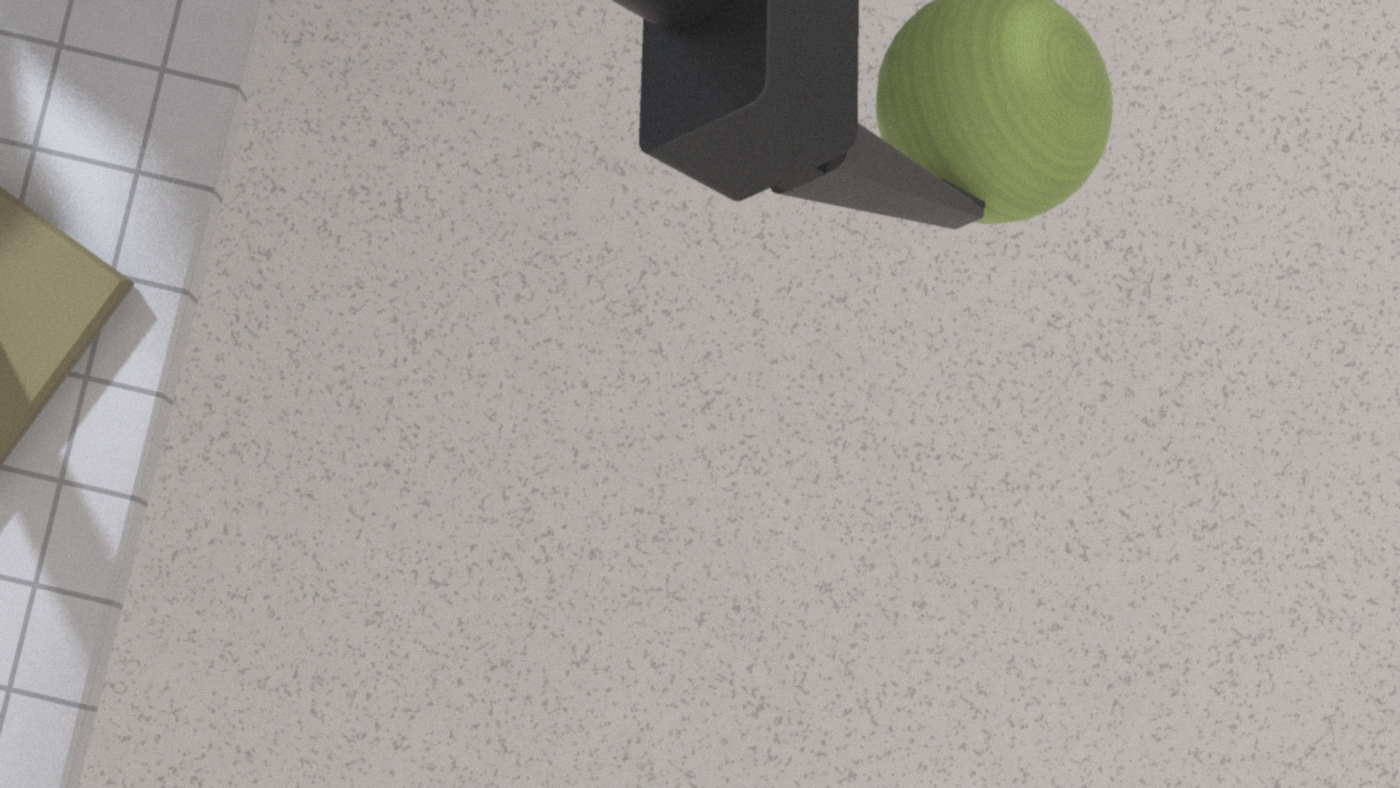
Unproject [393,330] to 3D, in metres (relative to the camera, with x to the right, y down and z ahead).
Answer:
(-0.142, -0.029, 2.172)

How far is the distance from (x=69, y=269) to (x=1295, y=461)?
0.885m

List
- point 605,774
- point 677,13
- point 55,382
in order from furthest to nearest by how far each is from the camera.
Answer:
point 605,774 > point 55,382 > point 677,13

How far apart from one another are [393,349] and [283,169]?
0.323 ft

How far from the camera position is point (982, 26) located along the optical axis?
131.1 cm

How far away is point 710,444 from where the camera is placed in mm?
2167

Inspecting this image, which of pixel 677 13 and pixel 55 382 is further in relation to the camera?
pixel 55 382

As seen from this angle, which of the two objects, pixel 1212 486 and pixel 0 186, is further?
pixel 1212 486

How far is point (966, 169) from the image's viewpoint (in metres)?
1.312

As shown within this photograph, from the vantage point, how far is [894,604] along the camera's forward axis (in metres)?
2.161

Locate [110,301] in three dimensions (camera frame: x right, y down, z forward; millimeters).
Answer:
(-178, -28, 1417)

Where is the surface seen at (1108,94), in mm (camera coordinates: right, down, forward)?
(116, -85, 1330)

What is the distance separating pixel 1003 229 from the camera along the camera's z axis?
7.141ft

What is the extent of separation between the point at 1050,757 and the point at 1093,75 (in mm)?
872

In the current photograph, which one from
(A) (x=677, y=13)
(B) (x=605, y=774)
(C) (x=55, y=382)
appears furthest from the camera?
(B) (x=605, y=774)

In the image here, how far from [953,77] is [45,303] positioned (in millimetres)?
296

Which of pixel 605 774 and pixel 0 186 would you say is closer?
pixel 0 186

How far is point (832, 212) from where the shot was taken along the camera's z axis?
2.177 metres

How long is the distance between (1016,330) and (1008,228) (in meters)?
0.048

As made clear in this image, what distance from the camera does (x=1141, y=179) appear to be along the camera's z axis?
7.148ft

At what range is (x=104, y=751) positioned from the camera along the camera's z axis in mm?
2154

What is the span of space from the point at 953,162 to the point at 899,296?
0.862 metres

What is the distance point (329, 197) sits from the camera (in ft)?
7.144
